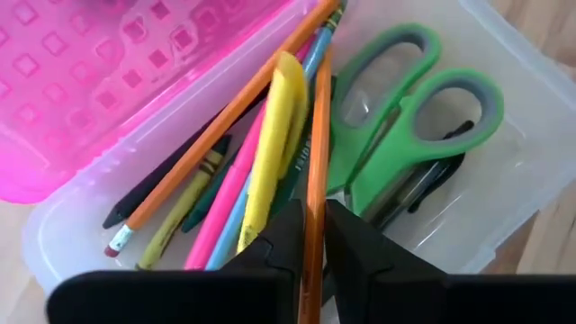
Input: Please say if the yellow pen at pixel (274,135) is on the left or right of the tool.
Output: left
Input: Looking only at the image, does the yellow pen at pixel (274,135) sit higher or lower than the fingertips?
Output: higher
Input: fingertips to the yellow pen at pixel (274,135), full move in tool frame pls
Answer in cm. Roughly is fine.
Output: left: 2 / up: 3 / forward: 1
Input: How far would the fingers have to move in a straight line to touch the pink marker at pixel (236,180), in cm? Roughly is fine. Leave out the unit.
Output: 4
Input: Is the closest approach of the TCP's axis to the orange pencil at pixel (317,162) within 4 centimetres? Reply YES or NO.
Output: YES
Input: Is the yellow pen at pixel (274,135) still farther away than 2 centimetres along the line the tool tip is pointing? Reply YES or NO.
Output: NO
